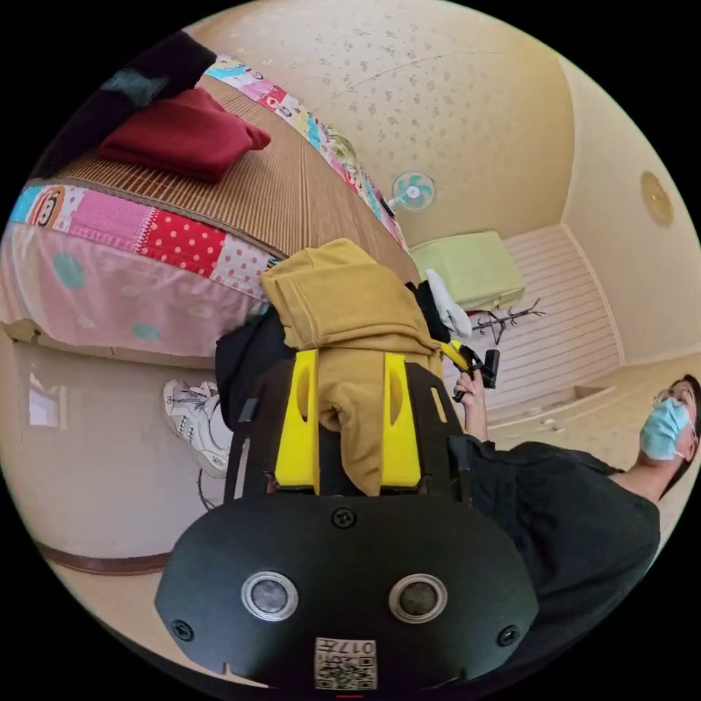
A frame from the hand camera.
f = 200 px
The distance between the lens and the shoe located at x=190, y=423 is 399 mm.
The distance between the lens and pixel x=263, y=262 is 310 mm.
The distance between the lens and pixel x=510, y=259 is 1950 mm.
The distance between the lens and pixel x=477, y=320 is 2360 mm.
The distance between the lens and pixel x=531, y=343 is 2034 mm.
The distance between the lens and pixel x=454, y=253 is 2201 mm.
